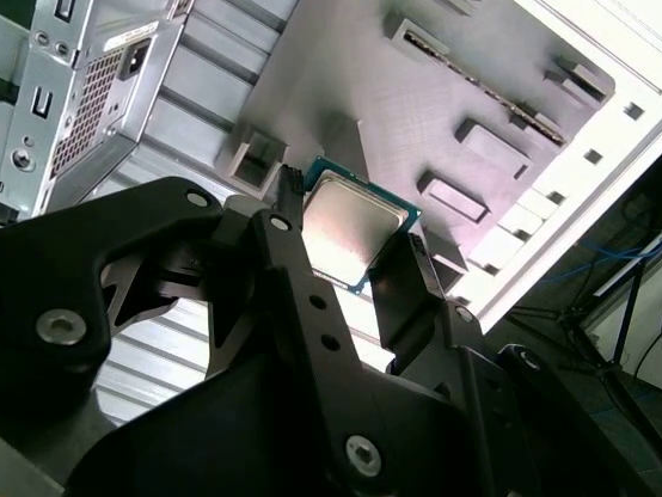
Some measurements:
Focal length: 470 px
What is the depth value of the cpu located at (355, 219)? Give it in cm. Somewhere near 15.4 cm.
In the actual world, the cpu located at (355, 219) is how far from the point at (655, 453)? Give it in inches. That's roughly 48.5 in.
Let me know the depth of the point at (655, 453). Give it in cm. Maybe 105.4 cm.
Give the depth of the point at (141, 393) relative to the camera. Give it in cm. Its depth is about 48.9 cm.
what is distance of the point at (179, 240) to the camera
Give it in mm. 103 mm.
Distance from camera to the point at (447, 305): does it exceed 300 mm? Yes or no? no
